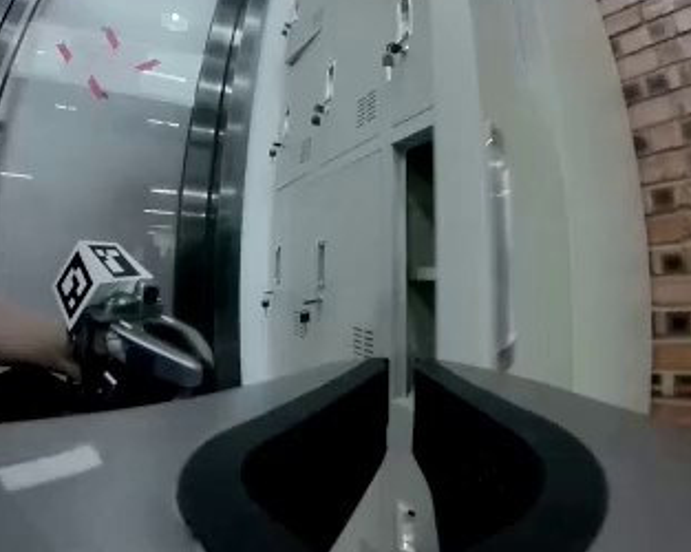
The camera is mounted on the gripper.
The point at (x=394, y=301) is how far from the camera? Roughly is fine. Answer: About 52 centimeters.
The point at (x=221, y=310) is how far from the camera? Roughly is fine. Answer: About 113 centimeters.
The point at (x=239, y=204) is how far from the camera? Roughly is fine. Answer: About 113 centimeters.
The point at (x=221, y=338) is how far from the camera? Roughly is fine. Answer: About 112 centimeters.
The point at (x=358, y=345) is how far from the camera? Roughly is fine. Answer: About 61 centimeters.
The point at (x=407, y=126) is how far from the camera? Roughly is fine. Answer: About 49 centimeters.
